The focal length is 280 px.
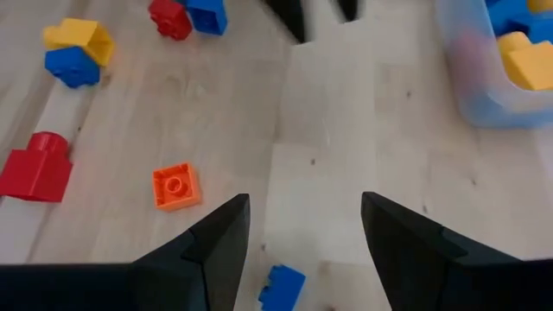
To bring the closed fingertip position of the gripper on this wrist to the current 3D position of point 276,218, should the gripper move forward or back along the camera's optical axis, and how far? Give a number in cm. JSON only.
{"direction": "forward", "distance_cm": 12.5}

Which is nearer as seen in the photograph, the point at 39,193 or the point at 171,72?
the point at 39,193

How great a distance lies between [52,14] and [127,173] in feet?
0.765

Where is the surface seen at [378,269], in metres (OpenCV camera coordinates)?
(0.032, 0.035, 0.088)

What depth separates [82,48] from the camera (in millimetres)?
268

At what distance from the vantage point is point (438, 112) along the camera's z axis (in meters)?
0.265

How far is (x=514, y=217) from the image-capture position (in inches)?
9.00

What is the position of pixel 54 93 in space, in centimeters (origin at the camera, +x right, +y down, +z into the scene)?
(-22.9, -6.5, 28.5)

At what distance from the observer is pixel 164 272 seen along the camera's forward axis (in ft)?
0.145

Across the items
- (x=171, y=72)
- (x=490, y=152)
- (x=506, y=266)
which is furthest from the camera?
(x=171, y=72)

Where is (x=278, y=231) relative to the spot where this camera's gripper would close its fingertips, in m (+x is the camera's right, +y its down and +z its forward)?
(-0.010, 0.043, 0.122)

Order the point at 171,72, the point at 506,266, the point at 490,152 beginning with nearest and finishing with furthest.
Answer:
the point at 506,266
the point at 490,152
the point at 171,72

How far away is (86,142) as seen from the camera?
10.40 inches

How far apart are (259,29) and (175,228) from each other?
0.222 metres

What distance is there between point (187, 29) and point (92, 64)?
10.2cm

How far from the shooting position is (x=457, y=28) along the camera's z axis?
0.861 ft

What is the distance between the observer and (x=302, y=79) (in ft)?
0.926

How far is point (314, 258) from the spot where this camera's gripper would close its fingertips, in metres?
0.131

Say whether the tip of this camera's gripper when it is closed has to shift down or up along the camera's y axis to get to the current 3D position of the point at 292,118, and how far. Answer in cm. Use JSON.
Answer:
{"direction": "up", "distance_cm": 5.4}

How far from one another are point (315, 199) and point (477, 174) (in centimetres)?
14.3

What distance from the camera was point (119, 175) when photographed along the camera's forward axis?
25.2 cm

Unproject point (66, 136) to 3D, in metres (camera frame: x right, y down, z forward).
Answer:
(-0.203, -0.020, 0.267)

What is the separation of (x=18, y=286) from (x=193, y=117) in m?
0.245

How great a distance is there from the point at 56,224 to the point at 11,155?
66 millimetres

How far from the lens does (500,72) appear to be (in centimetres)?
20.4

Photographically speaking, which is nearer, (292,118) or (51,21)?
(292,118)
